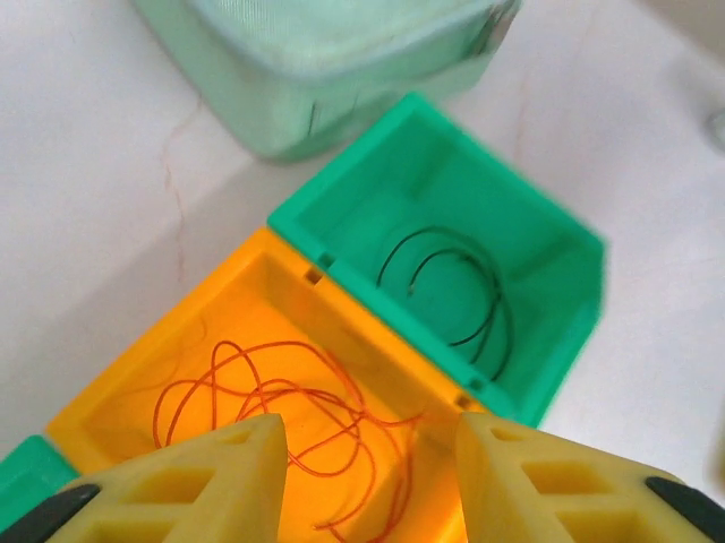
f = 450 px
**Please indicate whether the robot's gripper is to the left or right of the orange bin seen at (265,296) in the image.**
right

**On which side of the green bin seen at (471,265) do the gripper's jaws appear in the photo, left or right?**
left

